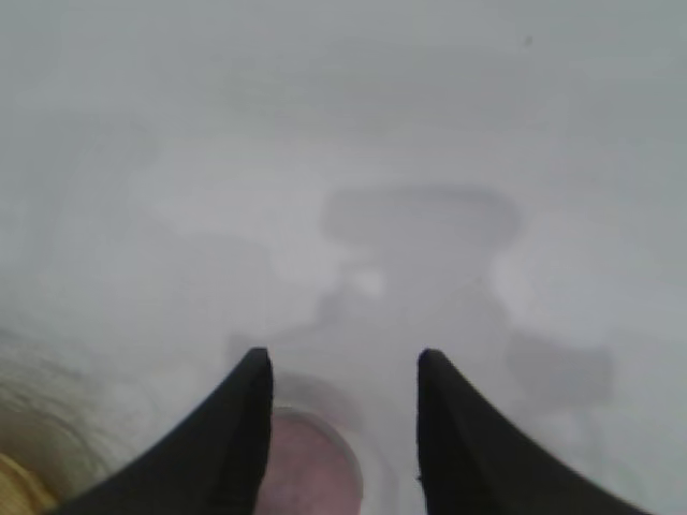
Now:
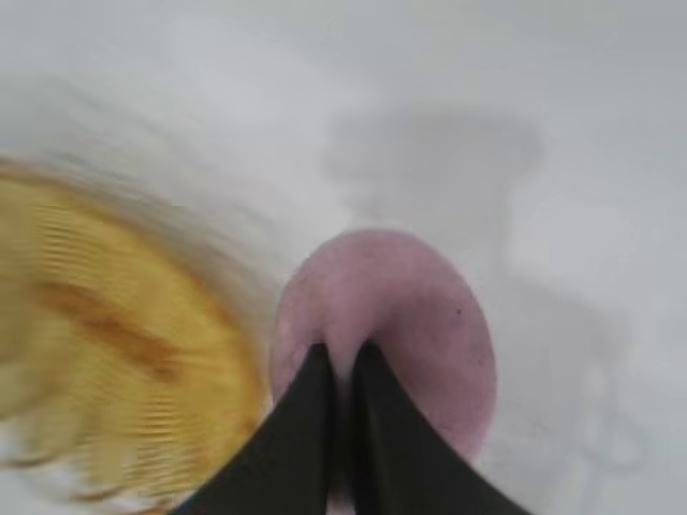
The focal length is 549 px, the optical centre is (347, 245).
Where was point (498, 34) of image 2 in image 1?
[239, 187]
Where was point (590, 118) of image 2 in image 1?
[328, 232]
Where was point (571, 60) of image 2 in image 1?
[299, 192]
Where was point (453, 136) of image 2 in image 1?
[228, 273]
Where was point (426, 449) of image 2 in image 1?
on the gripper
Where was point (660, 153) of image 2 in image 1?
[389, 246]
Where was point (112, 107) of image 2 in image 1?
out of view
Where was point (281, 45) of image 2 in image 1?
[73, 237]
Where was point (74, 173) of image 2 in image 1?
out of view
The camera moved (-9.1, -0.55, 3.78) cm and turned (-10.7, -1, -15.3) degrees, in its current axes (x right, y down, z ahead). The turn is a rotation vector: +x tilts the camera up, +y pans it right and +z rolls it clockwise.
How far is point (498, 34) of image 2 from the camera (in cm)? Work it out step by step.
Match in image 1: (239, 187)
Lens distortion: small
Without the rotation = (239, 187) rotated by (10.7, 1, 15.3) degrees = (278, 55)
Parallax in x = 278 - 498 = -220 px
Pixels from centre = 278 - 347 = -69 px
Depth = (focal length * move right - pixels from centre * move ahead) / parallax = (549 * (-9.1) - (-69) * 3.78) / (-220) = (-4995.9 - (-260.82)) / (-220) = -4735.08 / (-220) = 21.5 cm
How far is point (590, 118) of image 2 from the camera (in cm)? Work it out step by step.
Match in image 1: (328, 232)
Lens distortion: small
Without the rotation = (328, 232) rotated by (10.7, 1, 15.3) degrees = (355, 126)
Parallax in x = 355 - 590 = -235 px
Pixels from centre = 355 - 347 = 8 px
Depth = (focal length * move right - pixels from centre * move ahead) / parallax = (549 * (-9.1) - 8 * 3.78) / (-235) = (-4995.9 - 30.24) / (-235) = -5026.14 / (-235) = 21.4 cm
